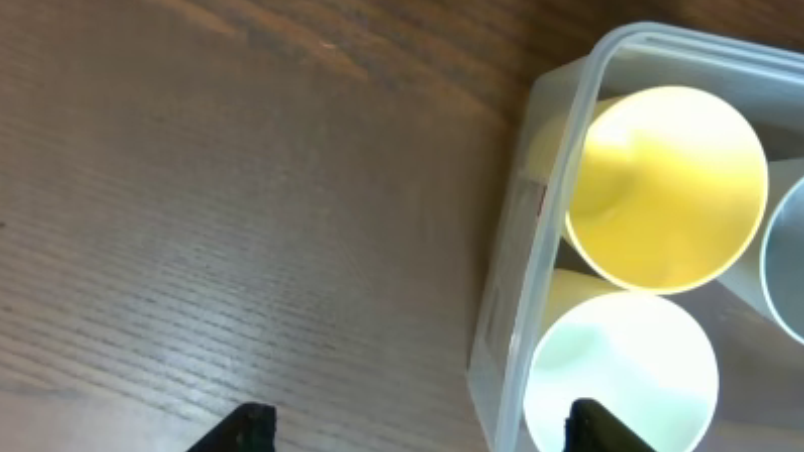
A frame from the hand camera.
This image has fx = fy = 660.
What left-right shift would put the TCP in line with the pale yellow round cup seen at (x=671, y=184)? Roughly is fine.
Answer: Something like 12cm right.
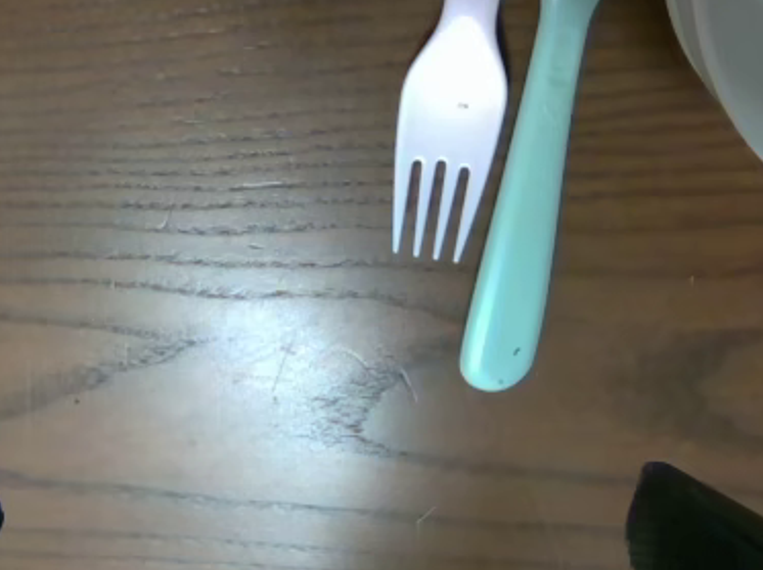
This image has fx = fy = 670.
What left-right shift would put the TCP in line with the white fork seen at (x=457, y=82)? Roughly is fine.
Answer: Something like 4cm right.
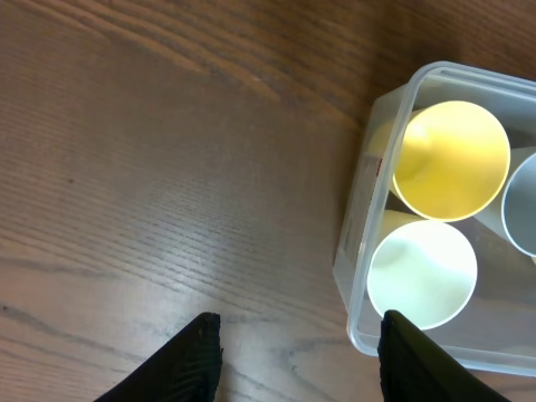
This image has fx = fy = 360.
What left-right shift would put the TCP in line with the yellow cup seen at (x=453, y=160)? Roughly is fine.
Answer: Something like 12cm right.
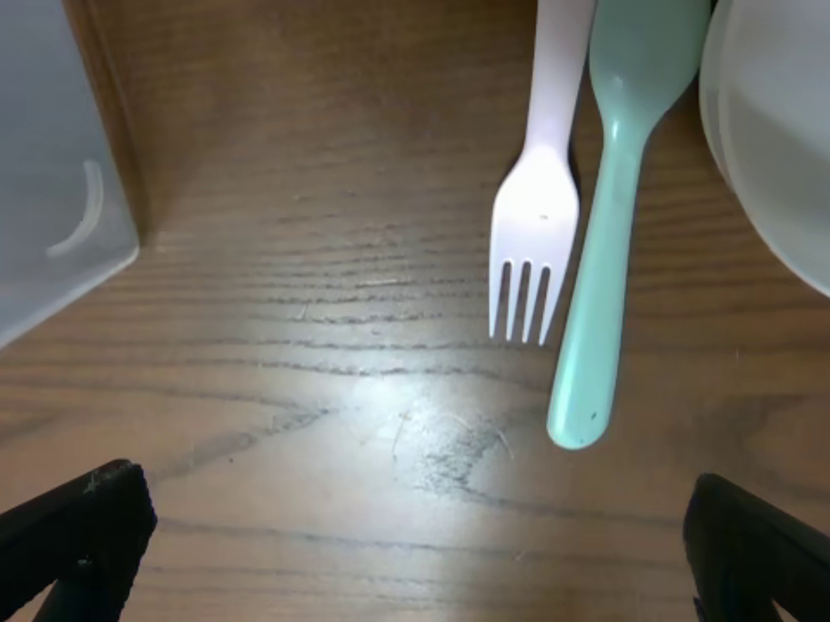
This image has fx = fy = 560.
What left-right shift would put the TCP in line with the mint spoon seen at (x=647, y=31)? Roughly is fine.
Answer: Something like 6cm right.
